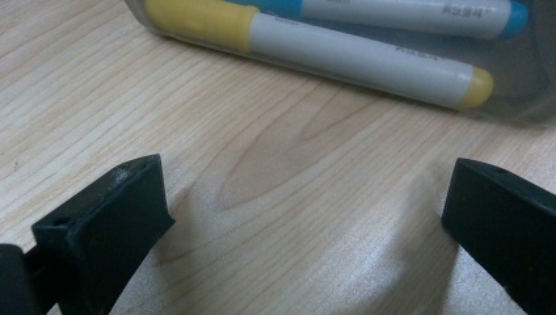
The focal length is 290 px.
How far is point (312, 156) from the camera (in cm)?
10.9
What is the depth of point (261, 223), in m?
0.098
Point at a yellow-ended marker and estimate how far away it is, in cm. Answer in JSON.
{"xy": [395, 68], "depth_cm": 10.6}
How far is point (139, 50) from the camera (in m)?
0.129
